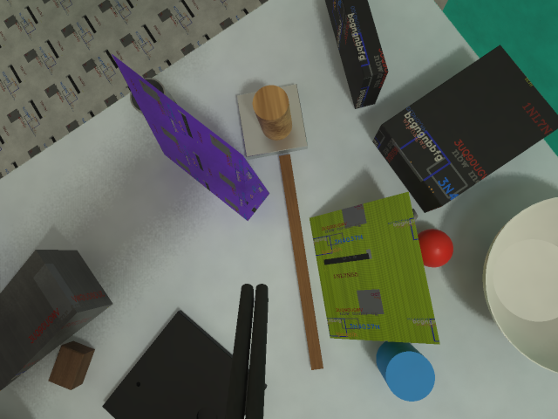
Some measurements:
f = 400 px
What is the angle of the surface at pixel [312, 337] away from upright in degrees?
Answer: 90
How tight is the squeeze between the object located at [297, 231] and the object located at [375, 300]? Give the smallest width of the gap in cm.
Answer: 1.0
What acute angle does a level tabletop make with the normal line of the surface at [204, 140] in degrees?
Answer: 13
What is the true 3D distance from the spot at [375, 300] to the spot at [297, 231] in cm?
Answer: 11.1
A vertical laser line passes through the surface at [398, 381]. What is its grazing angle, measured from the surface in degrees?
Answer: 90
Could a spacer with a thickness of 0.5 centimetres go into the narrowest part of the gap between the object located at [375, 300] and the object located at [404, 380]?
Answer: Yes
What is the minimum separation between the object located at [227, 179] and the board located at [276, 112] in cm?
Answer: 1.5
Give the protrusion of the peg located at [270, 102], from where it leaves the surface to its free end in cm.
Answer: 6.8
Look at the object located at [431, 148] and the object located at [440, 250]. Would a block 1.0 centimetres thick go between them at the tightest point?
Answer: Yes
